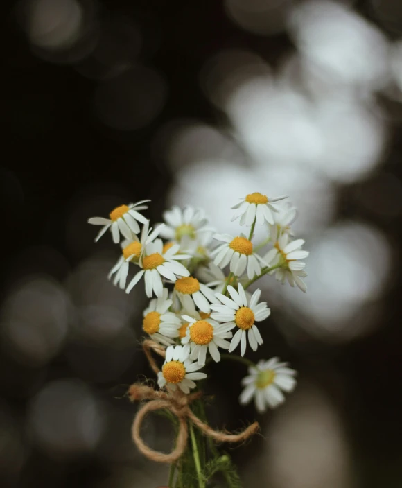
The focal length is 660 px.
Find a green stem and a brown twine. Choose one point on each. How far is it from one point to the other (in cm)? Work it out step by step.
Green stem: pixel (196, 457), depth ≈ 24.6 cm
Brown twine: pixel (177, 410), depth ≈ 24.4 cm
Difference across the image ≈ 2.0 cm
Depth difference = 24.6 − 24.4 = 0.2 cm
Straight-line distance = √(difference across the image² + depth difference²) = √(2.0² + 0.2²) = 2.0 cm
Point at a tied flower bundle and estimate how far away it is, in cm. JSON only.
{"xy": [203, 319], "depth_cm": 23.7}
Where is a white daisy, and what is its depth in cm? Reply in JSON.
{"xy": [241, 316], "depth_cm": 23.2}
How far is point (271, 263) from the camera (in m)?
0.26
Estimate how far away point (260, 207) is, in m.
0.24
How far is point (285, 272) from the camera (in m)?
0.25
